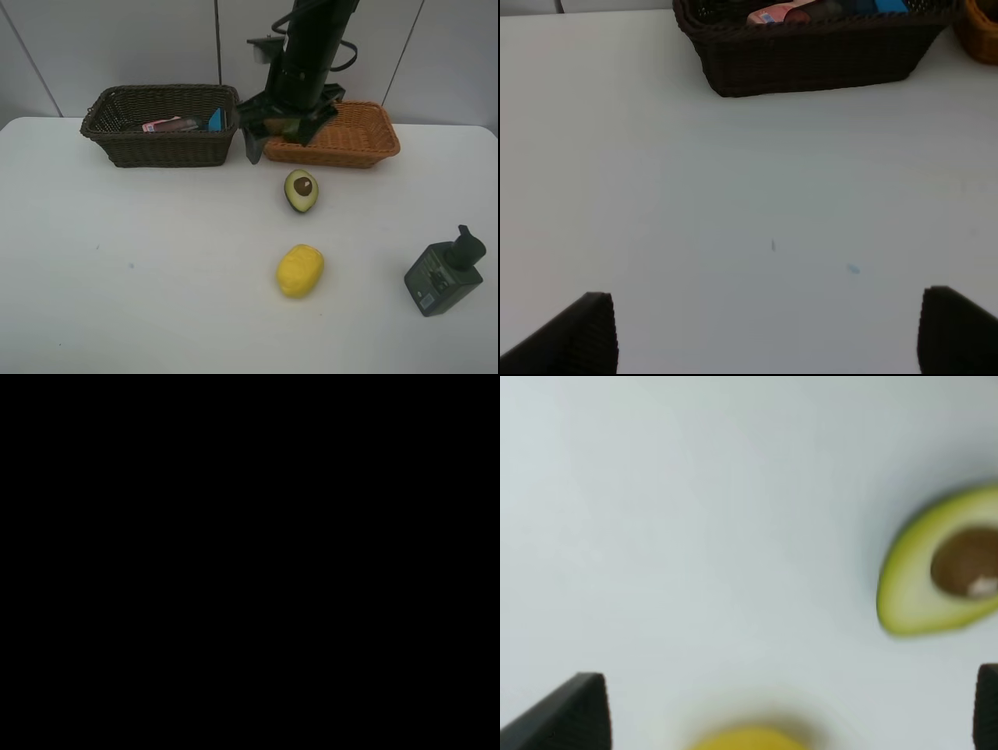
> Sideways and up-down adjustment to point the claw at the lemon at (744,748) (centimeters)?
left 1.9 and down 11.6
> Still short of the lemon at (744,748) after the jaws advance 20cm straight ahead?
no
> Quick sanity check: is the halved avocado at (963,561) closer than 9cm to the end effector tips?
no
